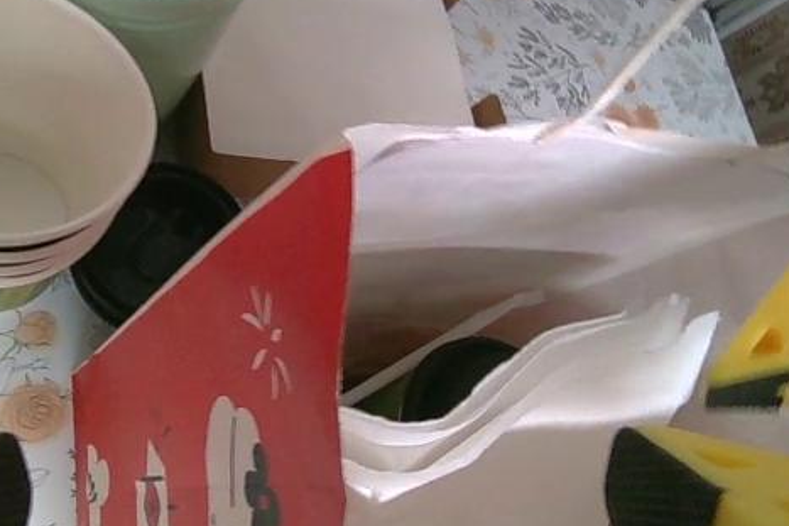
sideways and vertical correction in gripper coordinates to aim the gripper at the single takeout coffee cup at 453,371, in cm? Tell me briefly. Move 6.2 centimetres to the right and 10.8 centimetres down.
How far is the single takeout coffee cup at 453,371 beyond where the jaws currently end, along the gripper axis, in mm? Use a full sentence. The forward distance from the fingertips along the approach axis to the single takeout coffee cup at 453,371 is 154 millimetres.
